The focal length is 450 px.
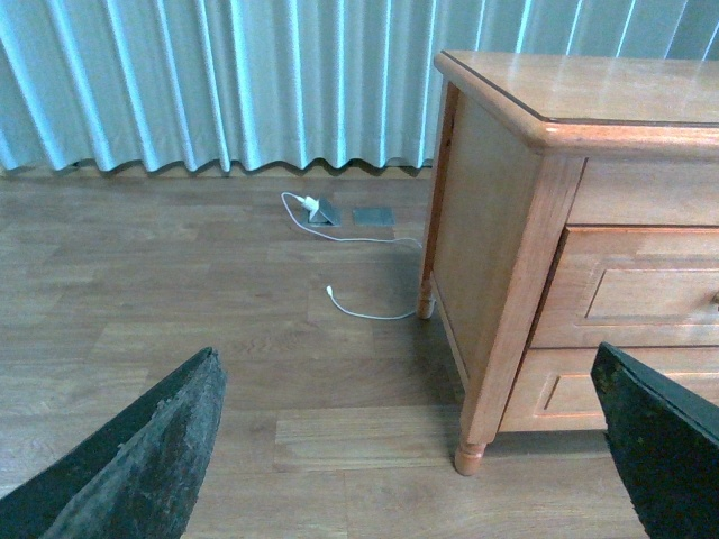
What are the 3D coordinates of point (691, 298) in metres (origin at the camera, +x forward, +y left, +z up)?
(0.462, -0.345, -0.023)

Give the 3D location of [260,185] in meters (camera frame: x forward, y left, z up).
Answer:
(1.513, 0.335, 0.305)

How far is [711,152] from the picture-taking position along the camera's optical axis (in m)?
0.357

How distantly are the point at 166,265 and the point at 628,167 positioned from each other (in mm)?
1004

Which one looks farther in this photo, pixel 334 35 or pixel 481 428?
pixel 334 35

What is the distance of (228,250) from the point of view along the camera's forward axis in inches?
45.66

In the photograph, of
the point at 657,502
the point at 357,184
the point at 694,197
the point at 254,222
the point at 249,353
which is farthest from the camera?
the point at 357,184

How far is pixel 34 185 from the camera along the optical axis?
1.426 metres

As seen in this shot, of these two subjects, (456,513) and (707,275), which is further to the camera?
(456,513)

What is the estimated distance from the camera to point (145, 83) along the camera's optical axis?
1373mm

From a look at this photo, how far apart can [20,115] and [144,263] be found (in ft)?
2.545

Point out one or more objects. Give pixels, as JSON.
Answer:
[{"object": "thin white cable", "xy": [362, 314]}]

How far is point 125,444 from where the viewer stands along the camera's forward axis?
0.226 feet

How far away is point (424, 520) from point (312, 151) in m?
1.270

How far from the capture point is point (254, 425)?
72.3 centimetres

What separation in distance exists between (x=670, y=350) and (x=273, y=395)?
58.4 cm

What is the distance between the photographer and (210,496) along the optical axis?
2.036 feet

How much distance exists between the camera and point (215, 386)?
9.6 cm
